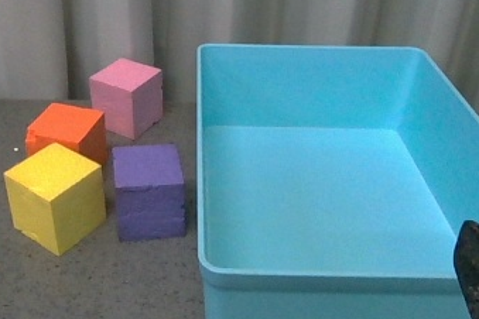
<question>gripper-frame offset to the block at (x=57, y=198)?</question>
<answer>Left 3.8 inches, then down 8.5 inches, then forward 10.9 inches</answer>
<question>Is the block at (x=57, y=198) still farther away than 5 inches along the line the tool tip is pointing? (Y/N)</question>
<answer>Y</answer>
